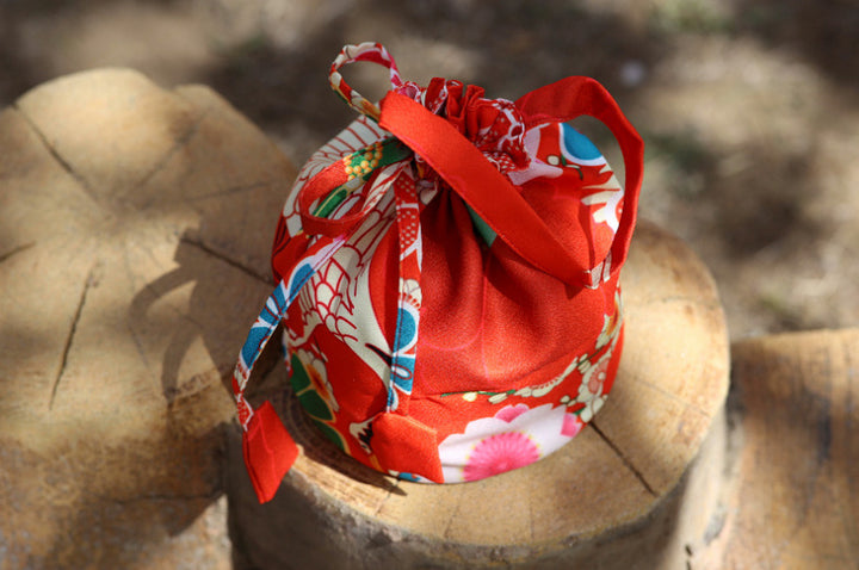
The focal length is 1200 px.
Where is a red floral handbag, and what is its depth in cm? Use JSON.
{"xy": [447, 279], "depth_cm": 53.0}
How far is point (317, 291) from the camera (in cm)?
53.6
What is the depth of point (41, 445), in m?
0.614
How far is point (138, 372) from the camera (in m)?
0.631
